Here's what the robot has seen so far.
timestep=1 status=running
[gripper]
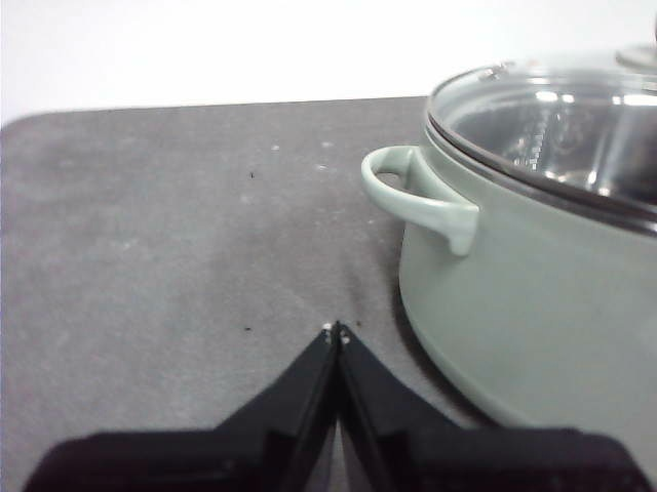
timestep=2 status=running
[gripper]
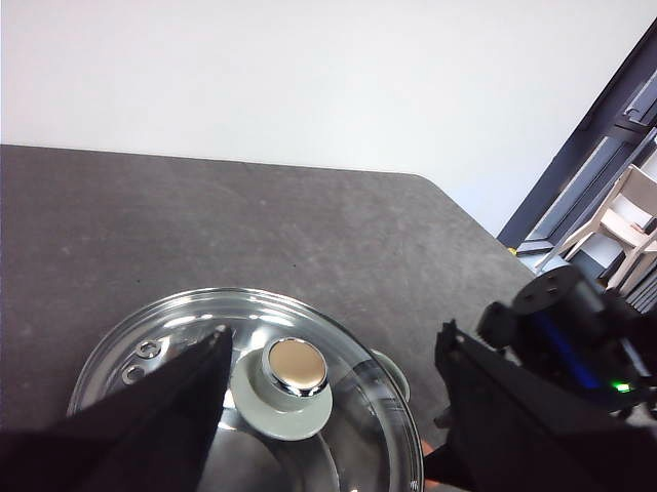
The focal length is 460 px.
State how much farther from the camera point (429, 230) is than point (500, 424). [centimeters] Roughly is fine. 86 centimetres
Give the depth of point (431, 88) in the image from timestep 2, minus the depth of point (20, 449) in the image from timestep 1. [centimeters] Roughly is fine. 76 centimetres
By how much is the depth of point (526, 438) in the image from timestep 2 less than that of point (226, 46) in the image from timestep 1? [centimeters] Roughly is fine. 59 centimetres
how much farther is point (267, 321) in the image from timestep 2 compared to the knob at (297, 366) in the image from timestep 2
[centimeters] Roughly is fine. 12 centimetres
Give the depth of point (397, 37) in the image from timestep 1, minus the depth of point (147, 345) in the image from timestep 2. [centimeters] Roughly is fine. 36 centimetres
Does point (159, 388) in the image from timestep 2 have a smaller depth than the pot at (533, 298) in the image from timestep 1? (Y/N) Y
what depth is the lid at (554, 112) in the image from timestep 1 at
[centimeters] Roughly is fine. 32 centimetres
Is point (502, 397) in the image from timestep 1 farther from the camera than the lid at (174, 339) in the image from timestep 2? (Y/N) N
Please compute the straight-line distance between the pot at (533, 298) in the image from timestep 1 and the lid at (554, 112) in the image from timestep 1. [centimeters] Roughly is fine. 19 centimetres
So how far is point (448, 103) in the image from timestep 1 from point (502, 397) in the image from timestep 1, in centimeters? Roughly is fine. 17 centimetres
